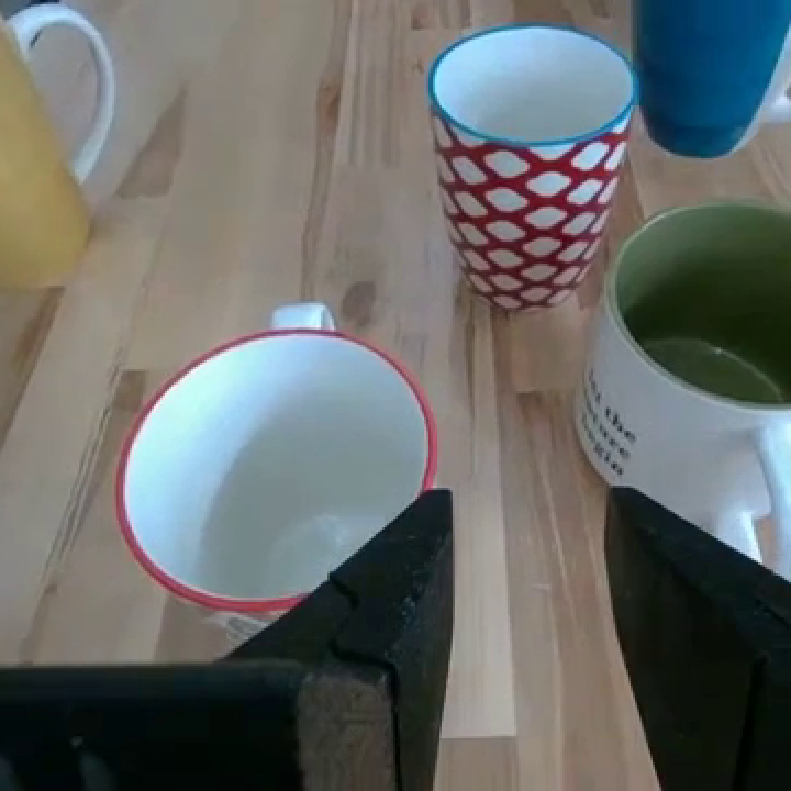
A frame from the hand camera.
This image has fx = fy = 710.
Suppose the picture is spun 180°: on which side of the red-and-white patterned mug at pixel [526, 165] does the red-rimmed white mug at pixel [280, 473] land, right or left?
right
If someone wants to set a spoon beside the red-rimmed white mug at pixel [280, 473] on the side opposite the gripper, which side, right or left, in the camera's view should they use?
left
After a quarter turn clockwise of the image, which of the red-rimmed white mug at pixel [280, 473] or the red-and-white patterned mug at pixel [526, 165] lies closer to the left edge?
the red-rimmed white mug
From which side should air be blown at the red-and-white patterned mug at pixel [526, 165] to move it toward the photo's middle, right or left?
right
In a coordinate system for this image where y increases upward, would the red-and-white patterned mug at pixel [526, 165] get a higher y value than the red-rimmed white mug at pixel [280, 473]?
yes
